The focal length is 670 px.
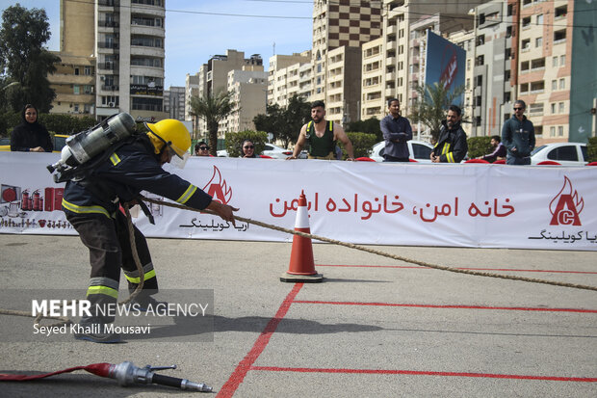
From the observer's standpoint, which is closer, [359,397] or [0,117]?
[359,397]

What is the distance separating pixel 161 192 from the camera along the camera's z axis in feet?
16.1

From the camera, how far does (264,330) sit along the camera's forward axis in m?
5.40

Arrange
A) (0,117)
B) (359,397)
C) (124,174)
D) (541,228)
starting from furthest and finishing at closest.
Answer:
(0,117)
(541,228)
(124,174)
(359,397)

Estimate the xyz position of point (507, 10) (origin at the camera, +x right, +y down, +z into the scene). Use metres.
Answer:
(23.94, -21.57, 76.44)

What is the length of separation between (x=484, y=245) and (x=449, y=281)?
3.11 metres

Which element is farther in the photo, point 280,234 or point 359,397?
point 280,234

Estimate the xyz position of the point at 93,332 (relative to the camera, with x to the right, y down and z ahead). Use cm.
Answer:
(-149, 98, 488)

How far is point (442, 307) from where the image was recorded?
20.9 ft

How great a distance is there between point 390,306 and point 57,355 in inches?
121

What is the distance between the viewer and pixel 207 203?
5051mm

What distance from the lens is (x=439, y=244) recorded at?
10664 millimetres

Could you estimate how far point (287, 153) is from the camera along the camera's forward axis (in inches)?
1331

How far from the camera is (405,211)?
10703 mm

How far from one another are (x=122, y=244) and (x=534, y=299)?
4191mm

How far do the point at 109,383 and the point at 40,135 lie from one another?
8.85 m

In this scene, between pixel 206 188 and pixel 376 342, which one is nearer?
pixel 376 342

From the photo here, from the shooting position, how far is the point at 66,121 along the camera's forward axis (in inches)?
2965

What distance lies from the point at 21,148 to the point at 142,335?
308 inches

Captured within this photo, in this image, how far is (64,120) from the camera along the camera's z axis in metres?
75.2

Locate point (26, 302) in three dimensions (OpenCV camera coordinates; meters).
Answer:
(-2.48, 0.94, 6.09)

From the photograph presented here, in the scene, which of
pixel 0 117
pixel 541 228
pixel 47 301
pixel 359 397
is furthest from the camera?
pixel 0 117

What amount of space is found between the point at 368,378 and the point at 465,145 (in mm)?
8335
